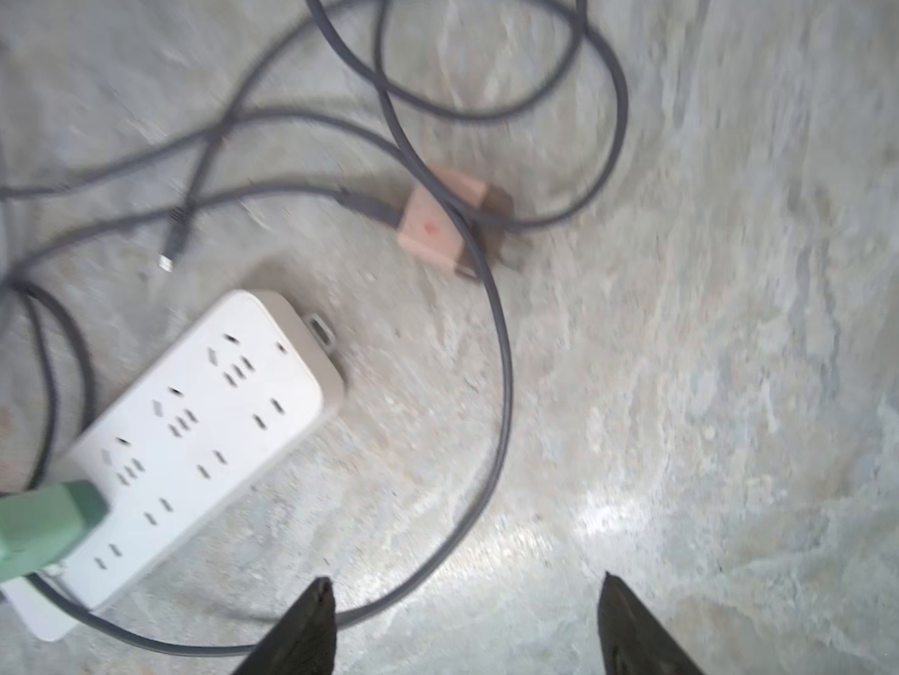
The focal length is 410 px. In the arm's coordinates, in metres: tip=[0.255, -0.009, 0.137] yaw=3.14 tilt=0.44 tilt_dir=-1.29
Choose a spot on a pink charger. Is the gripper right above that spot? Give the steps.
Pink charger: pixel (441, 226)
Where the gripper would land: (494, 449)
Offset right in the picture ≈ -0.025 m
Offset up in the picture ≈ 0.105 m
Picture right, in the arm's axes = (cos(yaw), sin(yaw)) = (cos(3.14), sin(3.14)) = (-1.000, 0.002)
Picture up, in the arm's axes = (-sin(yaw), cos(yaw)) = (-0.002, -1.000)
Move = offset right * picture right + offset up * picture up = -0.025 * (-1.000, 0.002) + 0.105 * (-0.002, -1.000) = (0.025, -0.105) m
Target = tip + move = (0.255, -0.009) + (0.025, -0.105) = (0.280, -0.114) m
Distance to move = sqrt(0.025^2 + (-0.105)^2) = 0.108 m
Lined up (within 0.02 m)? 0.108 >= 0.02, so no
